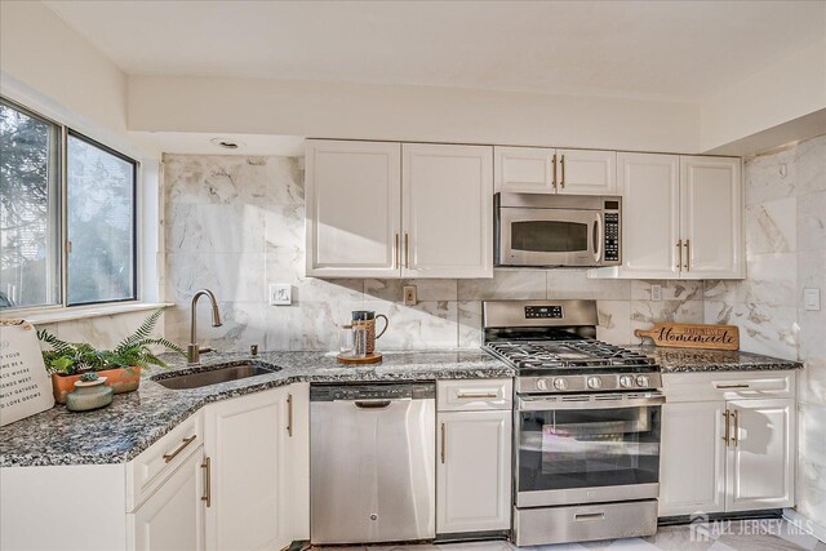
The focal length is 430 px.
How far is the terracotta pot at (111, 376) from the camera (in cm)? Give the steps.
Opposite edges: (52, 389), (140, 381)
Actual size ≈ 32.2 cm
Apparent size = √((140 - 52)² + (389 - 381)²) = 88 px
Depth = focal length · actual size / apparent size = 430 · 32.2 / 88 = 157.3 cm
